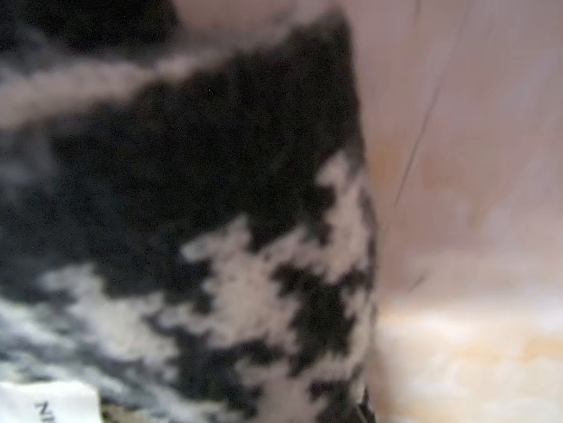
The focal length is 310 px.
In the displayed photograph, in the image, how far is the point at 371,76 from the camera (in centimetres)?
6.5

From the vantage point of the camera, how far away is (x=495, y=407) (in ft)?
0.38

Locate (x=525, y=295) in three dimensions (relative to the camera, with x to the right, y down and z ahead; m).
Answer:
(0.070, 0.022, 0.086)

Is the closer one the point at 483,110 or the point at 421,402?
the point at 483,110

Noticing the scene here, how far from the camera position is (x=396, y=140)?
0.233ft

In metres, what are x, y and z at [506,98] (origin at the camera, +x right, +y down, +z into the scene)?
(0.045, -0.021, 0.063)

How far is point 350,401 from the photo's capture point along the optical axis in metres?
0.06

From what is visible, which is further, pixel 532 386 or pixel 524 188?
pixel 532 386

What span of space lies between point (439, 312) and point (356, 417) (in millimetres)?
42

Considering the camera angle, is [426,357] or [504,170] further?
[426,357]

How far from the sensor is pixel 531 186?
2.78 inches

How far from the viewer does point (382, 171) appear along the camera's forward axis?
7.5 centimetres

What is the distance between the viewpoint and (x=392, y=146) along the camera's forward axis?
7.2 centimetres

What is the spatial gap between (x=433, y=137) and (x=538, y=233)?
0.04 m

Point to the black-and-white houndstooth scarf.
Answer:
(253, 242)

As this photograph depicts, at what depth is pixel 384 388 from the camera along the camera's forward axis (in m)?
0.12

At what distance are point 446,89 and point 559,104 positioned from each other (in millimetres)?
22
